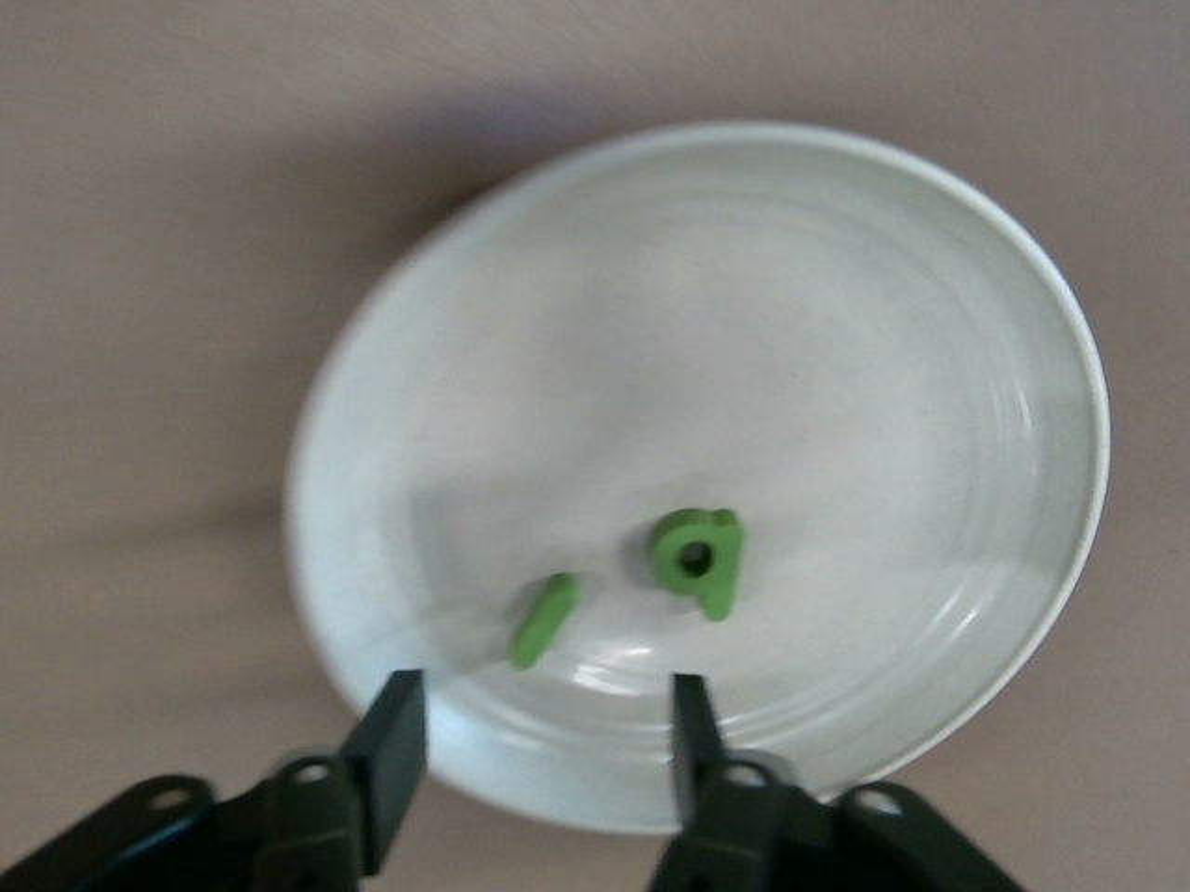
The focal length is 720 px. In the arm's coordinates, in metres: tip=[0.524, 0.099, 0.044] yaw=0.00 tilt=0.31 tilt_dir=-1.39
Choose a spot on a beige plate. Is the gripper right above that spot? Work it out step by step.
Beige plate: at (893, 333)
Spot straight below the gripper: (550, 601)
Error right in the picture ≈ 0.087 m
Error up in the picture ≈ 0.074 m
Picture right, in the arm's axes = (cos(yaw), sin(yaw)) = (cos(0.00), sin(0.00)) = (1.000, 0.000)
Picture up, in the arm's axes = (-sin(yaw), cos(yaw)) = (0.000, 1.000)
Move = error right × picture right + error up × picture up = 0.087 × (1.000, 0.000) + 0.074 × (0.000, 1.000) = (0.087, 0.074) m
Goal = tip + move = (0.524, 0.099) + (0.087, 0.074) = (0.611, 0.173) m
Length of the move = √(0.087² + 0.074²) = 0.114 m
Lined up (within 0.02 m)? 0.114 ≥ 0.02, so no
